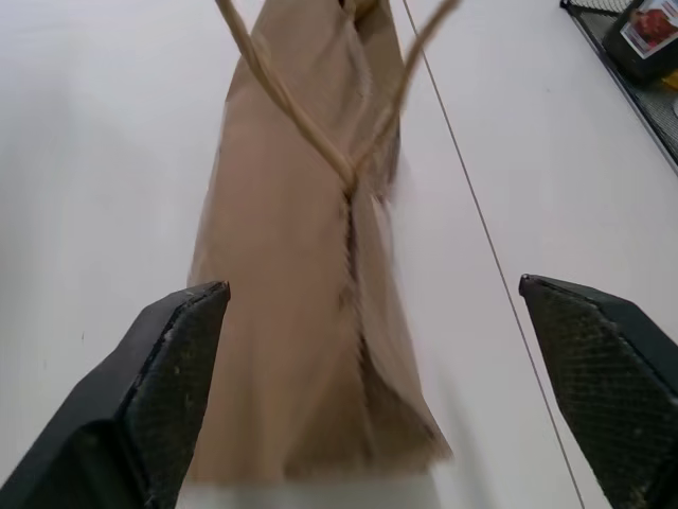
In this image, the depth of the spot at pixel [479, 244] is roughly 26.1 centimetres.
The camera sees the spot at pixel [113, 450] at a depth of 5.7 centimetres.
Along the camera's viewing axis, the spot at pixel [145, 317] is 7.5 centimetres out.
